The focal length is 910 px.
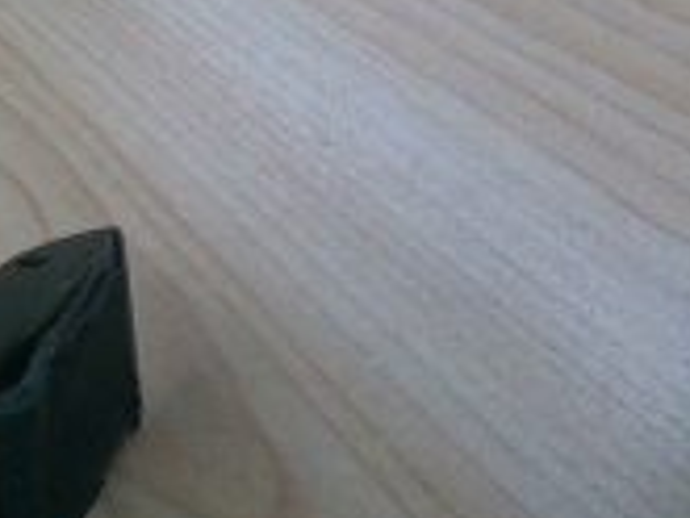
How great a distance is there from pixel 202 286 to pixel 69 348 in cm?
4.0

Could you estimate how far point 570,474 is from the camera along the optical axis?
101mm

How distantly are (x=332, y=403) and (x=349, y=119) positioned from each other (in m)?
0.039

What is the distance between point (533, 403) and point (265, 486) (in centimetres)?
3.2

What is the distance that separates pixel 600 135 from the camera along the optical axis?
11.9 centimetres

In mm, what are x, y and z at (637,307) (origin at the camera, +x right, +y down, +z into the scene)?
(36, 6, 109)

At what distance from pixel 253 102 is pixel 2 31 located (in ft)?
0.128

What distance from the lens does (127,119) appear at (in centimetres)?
12.4

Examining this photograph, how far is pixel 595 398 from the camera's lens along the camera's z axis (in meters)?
0.105

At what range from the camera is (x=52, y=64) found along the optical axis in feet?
0.423

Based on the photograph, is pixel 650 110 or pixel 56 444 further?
pixel 650 110

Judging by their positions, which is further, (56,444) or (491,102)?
(491,102)

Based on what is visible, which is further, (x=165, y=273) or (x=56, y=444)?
(x=165, y=273)

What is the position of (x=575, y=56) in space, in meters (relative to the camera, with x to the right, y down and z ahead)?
(0.032, -0.029, 0.125)

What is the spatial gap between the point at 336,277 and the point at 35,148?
4.5 cm

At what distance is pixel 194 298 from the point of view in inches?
4.46

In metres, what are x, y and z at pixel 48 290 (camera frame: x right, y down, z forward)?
(-0.025, 0.003, 0.079)

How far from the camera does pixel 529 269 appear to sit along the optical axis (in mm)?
112

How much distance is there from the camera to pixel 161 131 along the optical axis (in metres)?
0.123

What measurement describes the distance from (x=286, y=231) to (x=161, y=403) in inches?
1.01

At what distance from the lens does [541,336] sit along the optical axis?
0.108 meters

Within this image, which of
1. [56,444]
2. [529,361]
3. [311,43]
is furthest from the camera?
[311,43]

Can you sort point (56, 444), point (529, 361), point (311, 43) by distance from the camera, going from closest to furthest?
point (56, 444), point (529, 361), point (311, 43)
